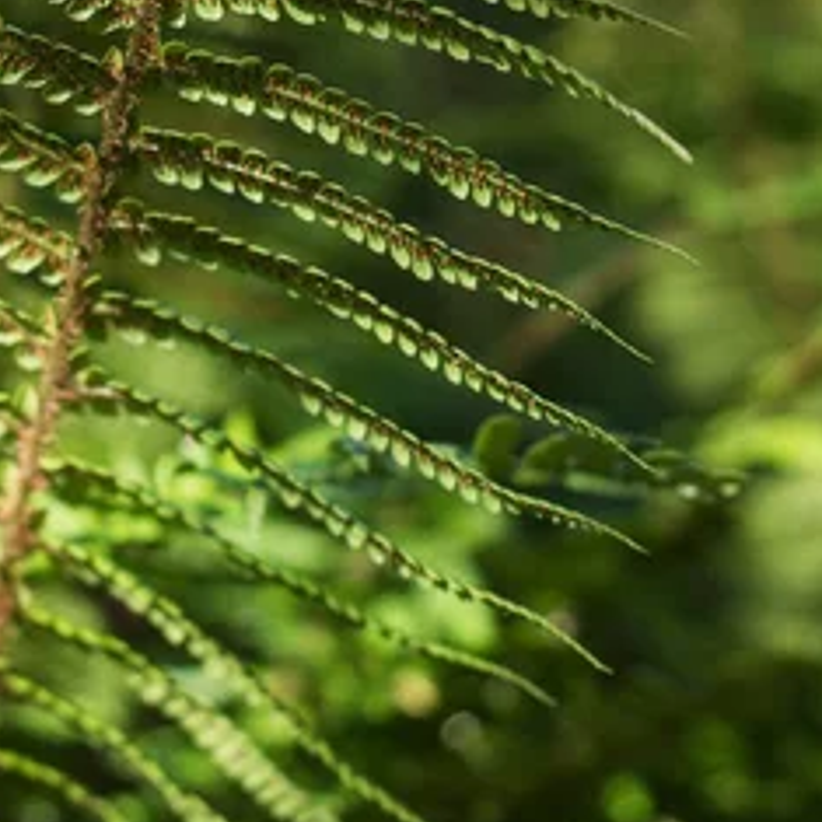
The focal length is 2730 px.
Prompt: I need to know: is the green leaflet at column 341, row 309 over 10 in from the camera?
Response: Yes

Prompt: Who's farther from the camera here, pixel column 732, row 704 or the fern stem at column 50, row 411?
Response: pixel column 732, row 704

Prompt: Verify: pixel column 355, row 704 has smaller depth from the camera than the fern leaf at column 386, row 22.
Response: No

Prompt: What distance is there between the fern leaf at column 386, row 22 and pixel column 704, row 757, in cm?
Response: Roughly 28.6 cm in a straight line.

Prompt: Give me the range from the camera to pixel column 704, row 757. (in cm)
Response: It's about 66.7 cm away.

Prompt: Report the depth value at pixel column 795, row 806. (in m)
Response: Looks like 0.668 m.

